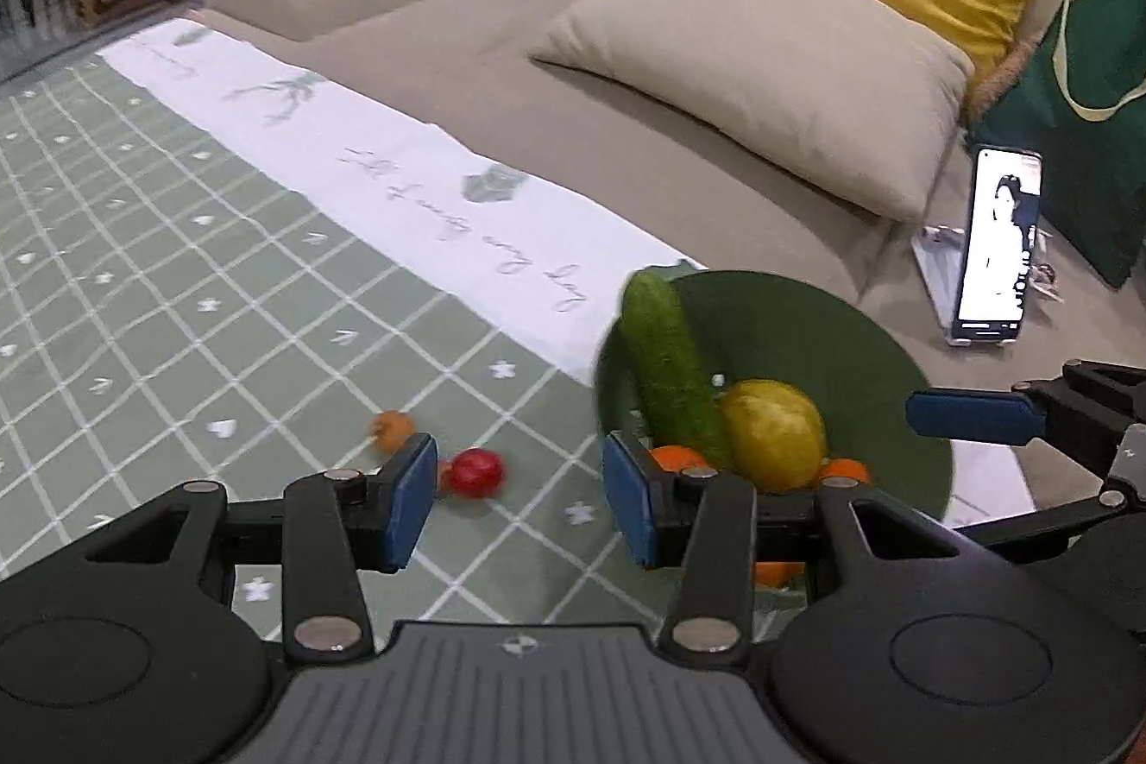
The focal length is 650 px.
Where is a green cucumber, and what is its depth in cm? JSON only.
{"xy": [680, 412], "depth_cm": 29.3}
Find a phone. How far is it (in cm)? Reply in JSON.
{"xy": [1006, 182], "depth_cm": 37.9}
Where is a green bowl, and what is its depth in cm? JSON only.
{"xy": [757, 326], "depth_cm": 36.4}
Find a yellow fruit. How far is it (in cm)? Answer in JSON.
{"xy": [776, 427], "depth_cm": 30.0}
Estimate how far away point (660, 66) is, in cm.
58.8
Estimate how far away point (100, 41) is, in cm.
180.2
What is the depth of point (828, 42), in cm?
57.3
